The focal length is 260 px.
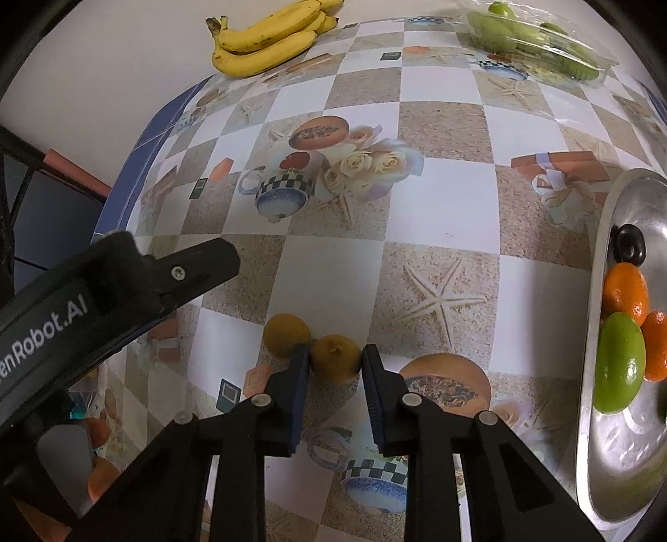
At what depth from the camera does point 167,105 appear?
1.368ft

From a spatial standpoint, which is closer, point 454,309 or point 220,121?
point 454,309

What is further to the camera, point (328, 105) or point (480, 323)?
point (328, 105)

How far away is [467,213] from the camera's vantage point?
0.415 feet

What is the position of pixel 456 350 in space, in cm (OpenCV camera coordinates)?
(6.2, 3.2, 11.5)

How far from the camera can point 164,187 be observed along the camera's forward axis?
263mm

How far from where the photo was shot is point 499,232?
11.8 centimetres

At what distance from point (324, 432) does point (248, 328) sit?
0.082 m

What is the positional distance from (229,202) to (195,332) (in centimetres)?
11.2

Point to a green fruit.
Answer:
(619, 363)

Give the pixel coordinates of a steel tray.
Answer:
(600, 421)

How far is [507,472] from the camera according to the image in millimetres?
45

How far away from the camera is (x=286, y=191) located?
0.578 ft

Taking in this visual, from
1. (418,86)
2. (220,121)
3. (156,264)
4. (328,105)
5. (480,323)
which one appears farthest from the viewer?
(220,121)

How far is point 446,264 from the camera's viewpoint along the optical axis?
126 millimetres

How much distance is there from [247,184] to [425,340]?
0.180 metres

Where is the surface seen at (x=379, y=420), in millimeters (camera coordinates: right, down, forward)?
(15, 43, 73)

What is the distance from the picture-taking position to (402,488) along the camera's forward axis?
0.103 m

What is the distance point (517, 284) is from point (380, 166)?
0.110 meters
